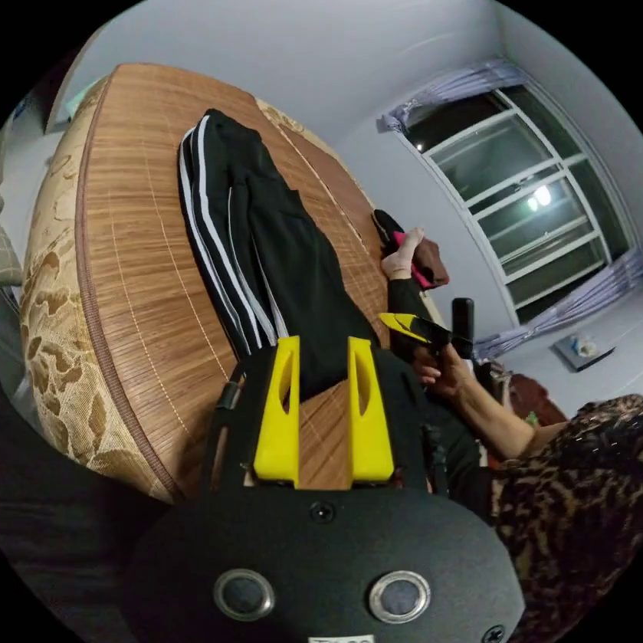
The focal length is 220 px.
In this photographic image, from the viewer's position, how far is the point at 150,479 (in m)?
0.119

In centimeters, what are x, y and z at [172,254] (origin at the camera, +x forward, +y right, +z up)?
(23.6, -19.2, 9.1)

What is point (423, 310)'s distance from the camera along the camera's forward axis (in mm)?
679

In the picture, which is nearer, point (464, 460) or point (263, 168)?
point (464, 460)

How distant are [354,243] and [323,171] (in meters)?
0.493

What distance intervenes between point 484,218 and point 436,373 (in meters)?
2.296

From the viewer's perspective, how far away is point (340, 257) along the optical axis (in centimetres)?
60.3

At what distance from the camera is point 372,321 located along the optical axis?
22.92 inches

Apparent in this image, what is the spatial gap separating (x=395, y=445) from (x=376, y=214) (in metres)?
1.318

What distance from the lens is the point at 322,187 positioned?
778 mm

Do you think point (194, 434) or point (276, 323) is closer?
point (194, 434)

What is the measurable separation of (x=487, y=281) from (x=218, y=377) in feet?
7.893

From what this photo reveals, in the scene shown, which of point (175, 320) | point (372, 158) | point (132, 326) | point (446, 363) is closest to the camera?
point (132, 326)

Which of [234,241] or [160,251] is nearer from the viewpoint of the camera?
[160,251]

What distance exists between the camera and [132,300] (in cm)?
17.8

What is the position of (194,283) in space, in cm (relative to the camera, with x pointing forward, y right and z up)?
(24.6, -16.1, 5.1)

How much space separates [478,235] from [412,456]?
2.429 m

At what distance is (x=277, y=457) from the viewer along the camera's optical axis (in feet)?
0.202

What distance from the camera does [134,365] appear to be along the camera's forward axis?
0.157 metres

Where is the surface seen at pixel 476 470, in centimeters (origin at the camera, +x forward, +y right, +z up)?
(26.9, 28.6, -26.3)

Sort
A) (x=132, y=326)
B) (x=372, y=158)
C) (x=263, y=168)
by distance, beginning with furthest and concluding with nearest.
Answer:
(x=372, y=158)
(x=263, y=168)
(x=132, y=326)

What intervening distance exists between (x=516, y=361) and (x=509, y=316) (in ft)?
1.509

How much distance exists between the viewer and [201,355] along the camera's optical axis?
0.713 feet
